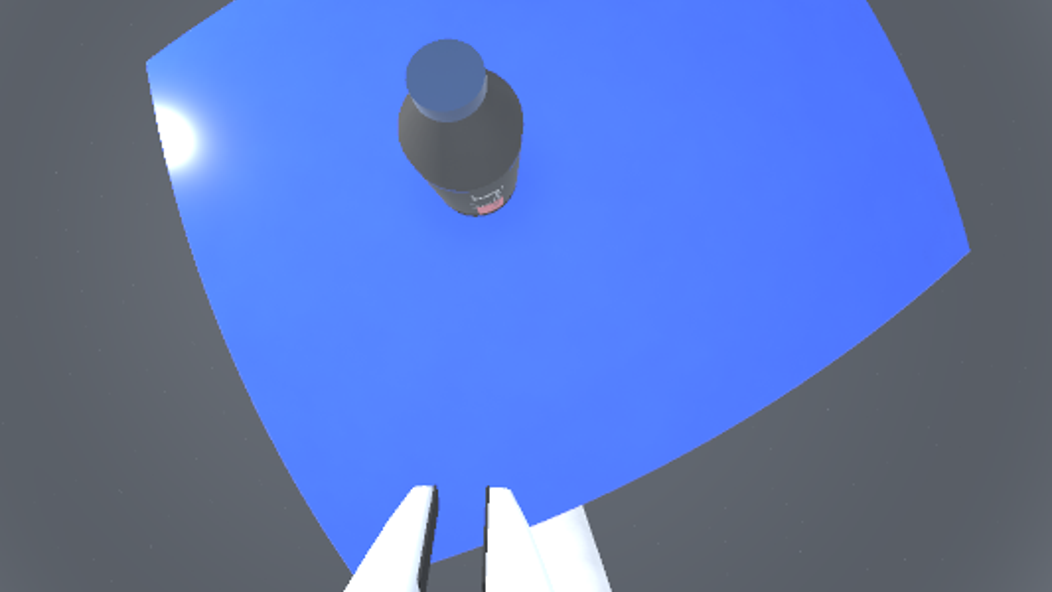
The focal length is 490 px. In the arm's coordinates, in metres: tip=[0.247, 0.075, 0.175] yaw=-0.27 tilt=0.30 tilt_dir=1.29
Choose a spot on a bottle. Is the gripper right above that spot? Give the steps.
Bottle: at (468, 141)
Going straight down, the gripper lands at: (494, 333)
Error right in the image ≈ -0.006 m
Error up in the image ≈ 0.102 m
Image right, in the arm's axes = (cos(yaw), sin(yaw)) = (cos(-0.27), sin(-0.27)) = (0.964, -0.267)
Image up, in the arm's axes = (-sin(yaw), cos(yaw)) = (0.267, 0.964)
Move = error right × image right + error up × image up = -0.006 × (0.964, -0.267) + 0.102 × (0.267, 0.964) = (0.021, 0.100) m
Target = tip + move = (0.247, 0.075) + (0.021, 0.100) = (0.268, 0.175) m
Length of the move = √(0.021² + 0.100²) = 0.102 m
Lined up (within 0.02 m)? 0.102 ≥ 0.02, so no
